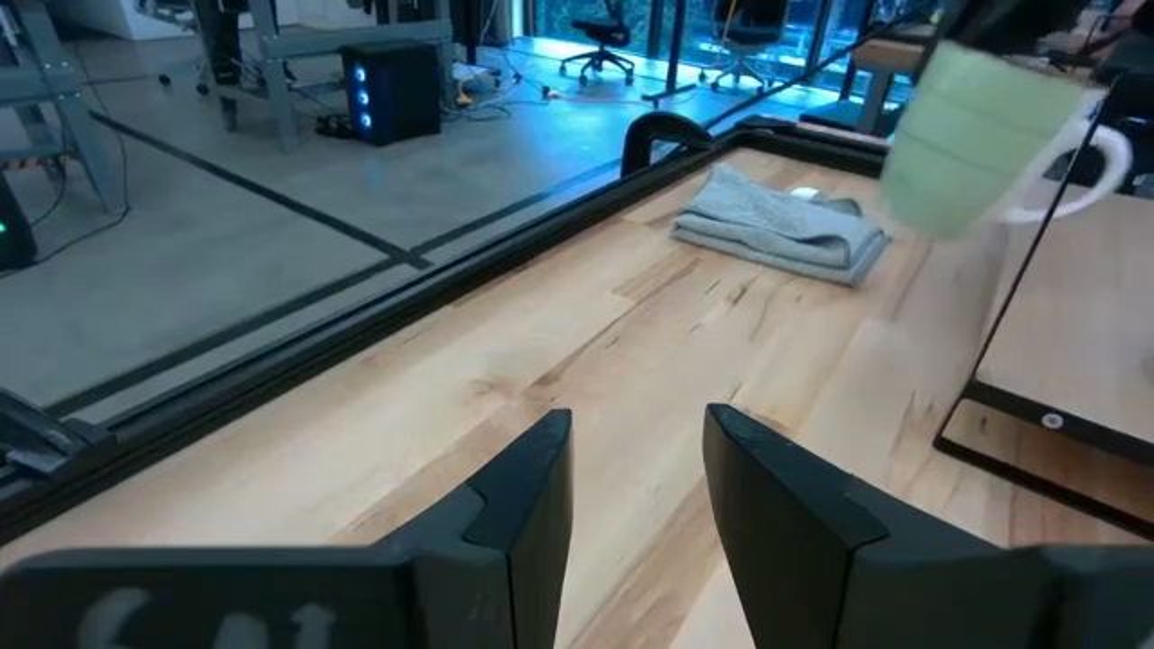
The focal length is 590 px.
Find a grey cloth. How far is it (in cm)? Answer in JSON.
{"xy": [743, 219], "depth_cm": 49.2}
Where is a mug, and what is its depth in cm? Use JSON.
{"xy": [992, 123], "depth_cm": 31.4}
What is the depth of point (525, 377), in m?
0.33
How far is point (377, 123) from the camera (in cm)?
328.8
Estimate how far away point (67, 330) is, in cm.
173.8
